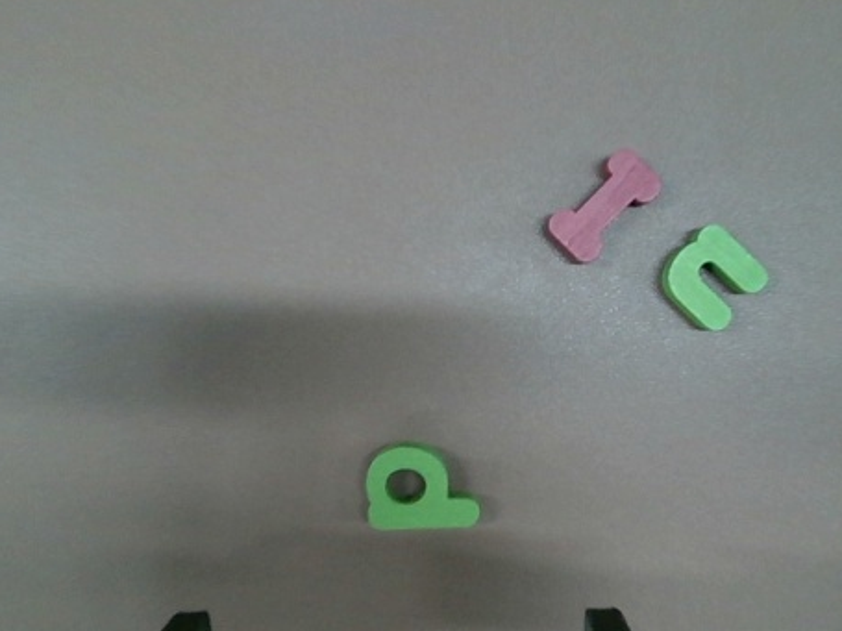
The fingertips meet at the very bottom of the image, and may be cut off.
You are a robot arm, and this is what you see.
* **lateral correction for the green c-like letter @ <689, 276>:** right
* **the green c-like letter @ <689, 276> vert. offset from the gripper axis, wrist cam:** 8.0 centimetres up
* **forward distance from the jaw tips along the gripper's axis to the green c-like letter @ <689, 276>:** 4.6 centimetres
